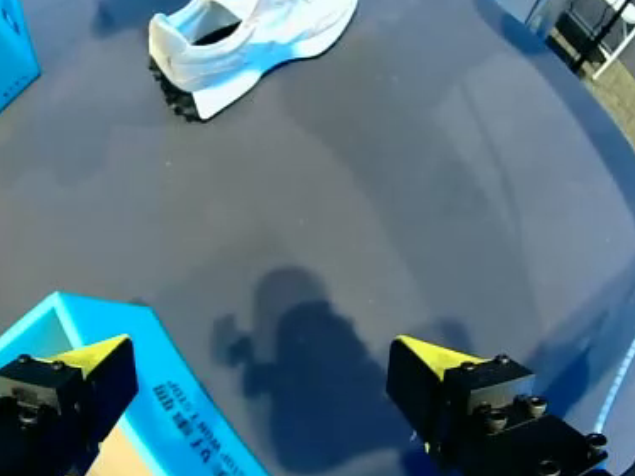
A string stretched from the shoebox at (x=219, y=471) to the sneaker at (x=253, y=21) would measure 0.39 m.
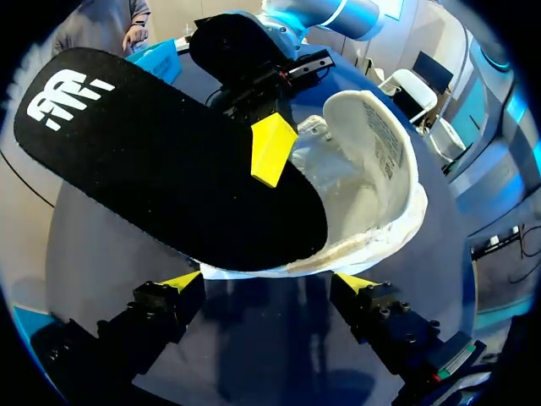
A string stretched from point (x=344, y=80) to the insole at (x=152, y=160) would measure 0.55 m.
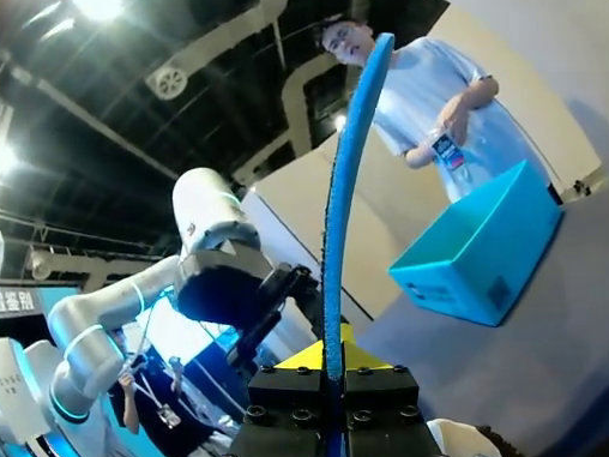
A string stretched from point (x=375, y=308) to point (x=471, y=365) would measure 1.56 m.
